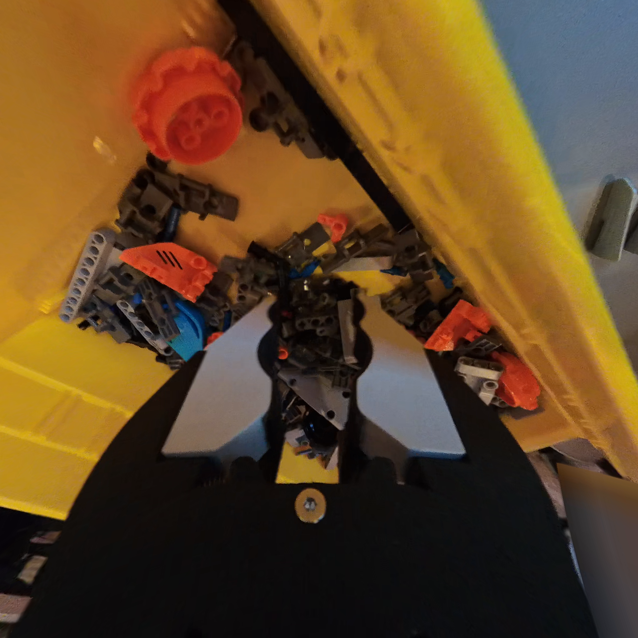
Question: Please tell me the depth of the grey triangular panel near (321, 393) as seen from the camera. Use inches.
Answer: 6.7 inches

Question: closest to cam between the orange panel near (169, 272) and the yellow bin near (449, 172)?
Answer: the yellow bin

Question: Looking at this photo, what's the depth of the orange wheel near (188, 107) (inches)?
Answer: 3.5 inches

